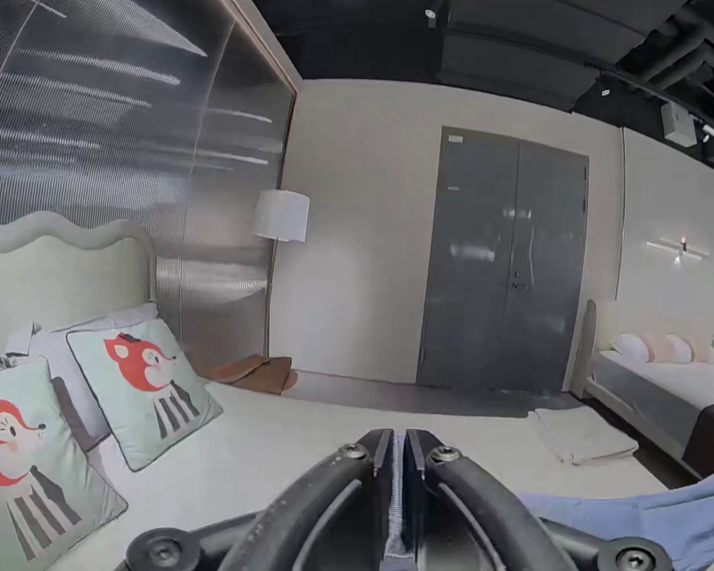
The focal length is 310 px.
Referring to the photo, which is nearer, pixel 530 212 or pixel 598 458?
pixel 598 458

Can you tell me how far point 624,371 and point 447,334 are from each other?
1515 mm

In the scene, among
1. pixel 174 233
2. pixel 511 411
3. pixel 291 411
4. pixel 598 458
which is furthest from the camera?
pixel 511 411

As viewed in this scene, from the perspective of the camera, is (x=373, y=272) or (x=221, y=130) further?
(x=373, y=272)

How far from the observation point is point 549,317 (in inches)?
95.65

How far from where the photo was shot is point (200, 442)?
2.567 feet

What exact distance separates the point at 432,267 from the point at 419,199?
1.924 ft

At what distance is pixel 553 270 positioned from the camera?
2.396 meters

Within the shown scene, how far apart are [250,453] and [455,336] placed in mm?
2139

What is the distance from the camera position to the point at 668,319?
197.8 centimetres

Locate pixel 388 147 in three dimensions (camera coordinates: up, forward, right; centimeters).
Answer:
(119.7, 255.4, 24.3)

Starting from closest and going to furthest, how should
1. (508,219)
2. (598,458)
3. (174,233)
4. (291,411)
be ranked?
(598,458) → (291,411) → (174,233) → (508,219)

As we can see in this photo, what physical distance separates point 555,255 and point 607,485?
7.478 feet

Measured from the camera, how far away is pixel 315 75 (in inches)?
103.28

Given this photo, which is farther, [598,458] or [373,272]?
[373,272]

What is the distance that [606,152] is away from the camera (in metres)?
2.214

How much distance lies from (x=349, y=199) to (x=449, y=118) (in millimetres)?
1153

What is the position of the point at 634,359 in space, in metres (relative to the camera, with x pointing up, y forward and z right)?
(-0.576, 1.759, 2.173)

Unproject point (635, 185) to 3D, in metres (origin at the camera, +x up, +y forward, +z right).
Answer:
(1.057, 2.154, 2.694)

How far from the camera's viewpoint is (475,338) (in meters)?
2.548

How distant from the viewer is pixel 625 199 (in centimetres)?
219.1

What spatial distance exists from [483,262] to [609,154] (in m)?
1.783

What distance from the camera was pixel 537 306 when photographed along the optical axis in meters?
2.442
